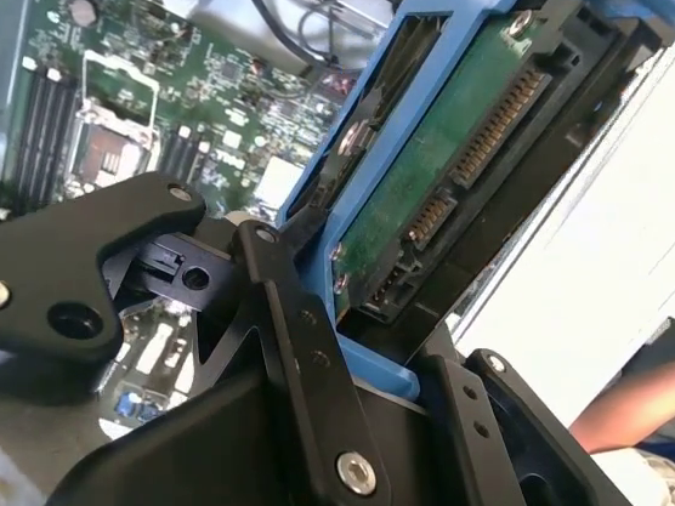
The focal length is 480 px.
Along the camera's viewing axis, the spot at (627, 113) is 0.473 m out.
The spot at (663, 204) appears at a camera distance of 0.517 m.
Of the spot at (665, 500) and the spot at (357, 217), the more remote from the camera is the spot at (665, 500).
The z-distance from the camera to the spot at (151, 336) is 0.501 m.
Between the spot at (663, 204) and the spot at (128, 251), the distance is 0.576 m.
